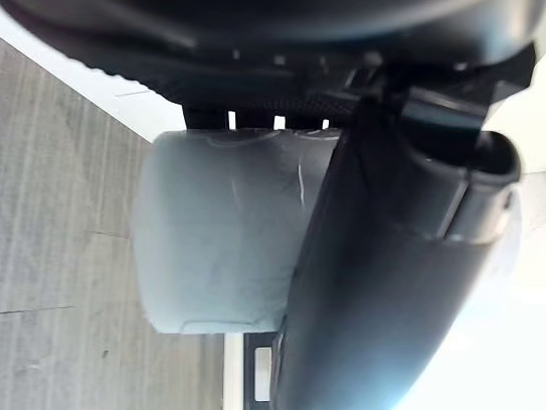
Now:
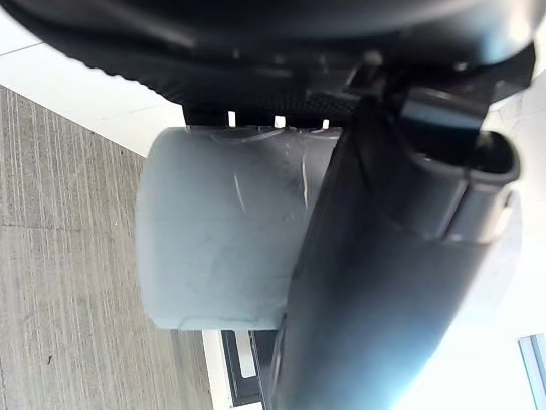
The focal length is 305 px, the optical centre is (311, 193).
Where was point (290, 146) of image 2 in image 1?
moved
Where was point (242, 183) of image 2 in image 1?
moved
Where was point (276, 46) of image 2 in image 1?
on the gripper
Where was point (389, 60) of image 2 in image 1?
on the gripper
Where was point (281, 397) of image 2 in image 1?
on the gripper
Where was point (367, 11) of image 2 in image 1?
on the gripper
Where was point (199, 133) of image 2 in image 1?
on the gripper
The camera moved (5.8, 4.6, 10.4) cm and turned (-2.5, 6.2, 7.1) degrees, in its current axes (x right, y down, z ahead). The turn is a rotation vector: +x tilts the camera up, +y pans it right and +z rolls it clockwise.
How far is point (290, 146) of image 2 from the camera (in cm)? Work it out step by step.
In image 1: it moved, so can't triangulate
Depth ≈ 9.8 cm
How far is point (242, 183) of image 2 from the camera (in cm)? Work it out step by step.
In image 1: it moved, so can't triangulate
Depth ≈ 9.4 cm
